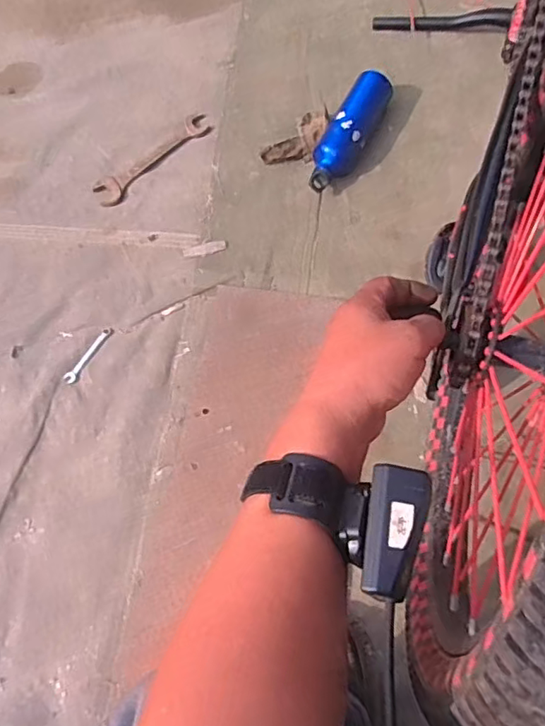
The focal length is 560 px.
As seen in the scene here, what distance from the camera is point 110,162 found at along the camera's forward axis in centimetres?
104.6

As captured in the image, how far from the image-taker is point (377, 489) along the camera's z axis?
312mm

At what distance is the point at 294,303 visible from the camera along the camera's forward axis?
910mm

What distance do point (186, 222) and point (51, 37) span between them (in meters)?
0.57

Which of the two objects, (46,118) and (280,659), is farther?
(46,118)

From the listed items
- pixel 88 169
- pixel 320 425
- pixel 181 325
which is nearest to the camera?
pixel 320 425

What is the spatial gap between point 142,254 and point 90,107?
36.1 cm

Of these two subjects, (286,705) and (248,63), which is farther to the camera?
(248,63)

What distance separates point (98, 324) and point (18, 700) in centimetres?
54.7

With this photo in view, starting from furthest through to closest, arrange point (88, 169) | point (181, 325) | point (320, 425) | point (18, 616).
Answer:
point (88, 169) → point (181, 325) → point (18, 616) → point (320, 425)

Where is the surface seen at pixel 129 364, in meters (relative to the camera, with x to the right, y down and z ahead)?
(-0.230, 0.003, 0.901)

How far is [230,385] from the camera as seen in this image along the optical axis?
2.801 ft

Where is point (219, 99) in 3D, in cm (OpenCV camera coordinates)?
(-10.2, -51.0, 108.2)

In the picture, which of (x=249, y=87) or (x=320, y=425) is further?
(x=249, y=87)

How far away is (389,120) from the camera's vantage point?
3.361 ft

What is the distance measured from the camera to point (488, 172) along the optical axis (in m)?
0.43

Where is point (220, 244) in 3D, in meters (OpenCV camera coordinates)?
(-0.089, -0.203, 0.962)

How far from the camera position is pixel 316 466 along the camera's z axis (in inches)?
12.12

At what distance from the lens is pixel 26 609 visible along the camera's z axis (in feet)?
2.58

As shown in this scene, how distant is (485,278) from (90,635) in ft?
2.27

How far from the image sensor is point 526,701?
217 mm

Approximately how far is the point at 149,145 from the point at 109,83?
7.25 inches

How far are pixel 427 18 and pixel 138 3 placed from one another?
0.61 m
